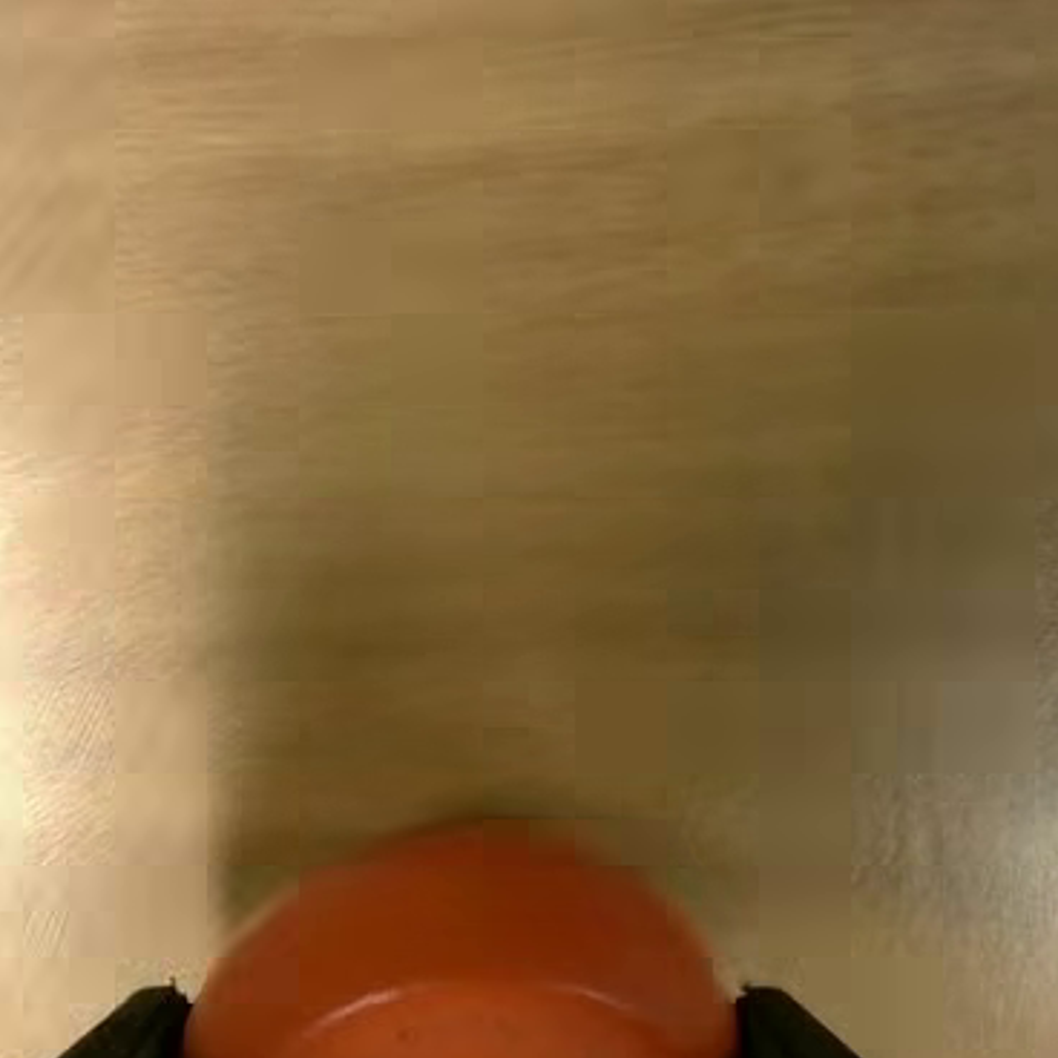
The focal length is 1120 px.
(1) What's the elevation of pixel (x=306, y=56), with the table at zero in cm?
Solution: 0.0
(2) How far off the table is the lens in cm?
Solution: 8.7
